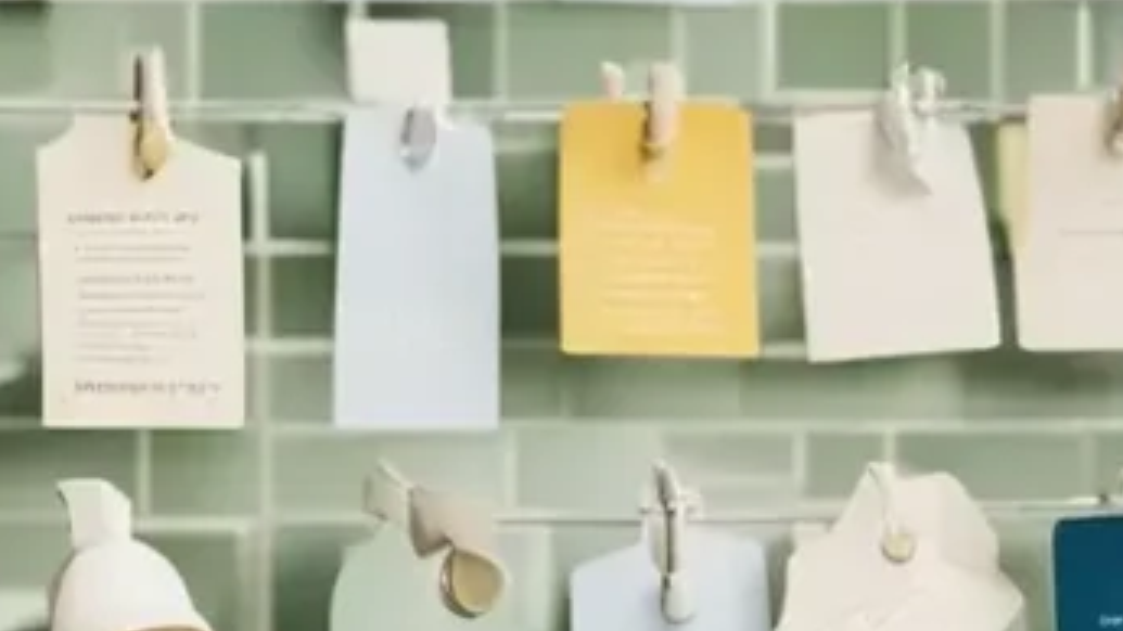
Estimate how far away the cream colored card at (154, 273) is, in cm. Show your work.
Opposite edges: (121, 116), (129, 429)
Actual size ≈ 18.3 cm
Apparent size = sqrt((129 - 121)^2 + (429 - 116)^2) = 313 px
Focal length ≈ 2810 px
Depth = focal length * actual size / apparent size = 2810 * 18.3 / 313 = 164.3 cm
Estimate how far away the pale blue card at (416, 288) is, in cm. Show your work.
Opposite edges: (416, 114), (416, 430)
Actual size ≈ 18.8 cm
Apparent size = 430 - 114 = 316 px
Depth = focal length * actual size / apparent size = 2810 * 18.8 / 316 = 167.2 cm
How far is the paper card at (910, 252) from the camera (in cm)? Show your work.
Opposite edges: (869, 110), (869, 360)
Actual size ≈ 15.0 cm
Apparent size = 360 - 110 = 250 px
Depth = focal length * actual size / apparent size = 2810 * 15.0 / 250 = 168.6 cm
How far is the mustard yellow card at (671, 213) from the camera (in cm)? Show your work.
Opposite edges: (638, 100), (638, 357)
Actual size ≈ 15.2 cm
Apparent size = 357 - 100 = 257 px
Depth = focal length * actual size / apparent size = 2810 * 15.2 / 257 = 166.2 cm
